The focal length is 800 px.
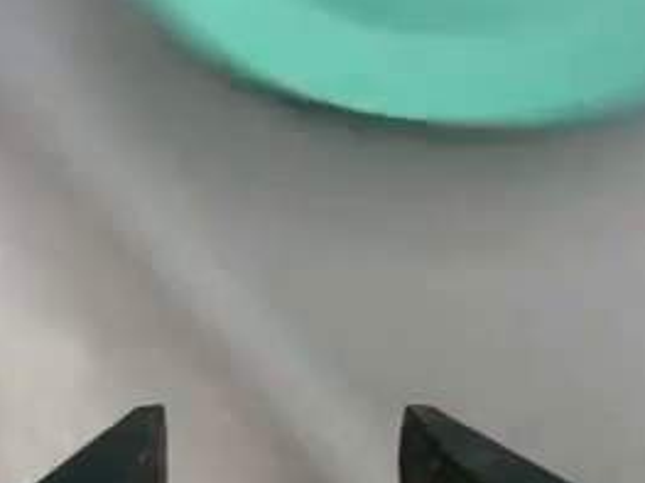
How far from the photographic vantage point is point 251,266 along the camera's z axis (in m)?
0.231

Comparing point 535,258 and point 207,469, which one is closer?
point 207,469

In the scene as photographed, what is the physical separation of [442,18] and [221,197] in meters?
0.089

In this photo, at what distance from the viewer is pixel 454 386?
0.217 m

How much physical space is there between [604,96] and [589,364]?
7.1cm

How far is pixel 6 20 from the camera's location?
10.57 inches

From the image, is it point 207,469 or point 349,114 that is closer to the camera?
point 207,469

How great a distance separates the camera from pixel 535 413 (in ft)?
0.700

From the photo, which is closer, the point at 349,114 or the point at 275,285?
the point at 275,285

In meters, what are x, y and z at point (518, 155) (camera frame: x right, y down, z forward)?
(0.056, -0.024, 0.245)

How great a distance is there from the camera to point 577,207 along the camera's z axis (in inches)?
9.35

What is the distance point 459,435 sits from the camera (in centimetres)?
9.5

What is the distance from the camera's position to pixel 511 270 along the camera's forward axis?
0.230 m

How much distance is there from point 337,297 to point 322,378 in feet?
0.078

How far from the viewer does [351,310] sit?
0.226 metres

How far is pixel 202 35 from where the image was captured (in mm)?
244

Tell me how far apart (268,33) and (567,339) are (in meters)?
0.126

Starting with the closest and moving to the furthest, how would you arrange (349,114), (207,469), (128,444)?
(128,444) → (207,469) → (349,114)

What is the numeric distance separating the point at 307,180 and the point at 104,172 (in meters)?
0.062

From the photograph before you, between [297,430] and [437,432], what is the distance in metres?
0.122

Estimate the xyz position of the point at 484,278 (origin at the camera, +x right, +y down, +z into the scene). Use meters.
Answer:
(0.044, 0.011, 0.229)

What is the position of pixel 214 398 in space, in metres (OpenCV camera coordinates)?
(-0.030, 0.043, 0.216)

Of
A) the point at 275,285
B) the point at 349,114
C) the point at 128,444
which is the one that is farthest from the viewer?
the point at 349,114
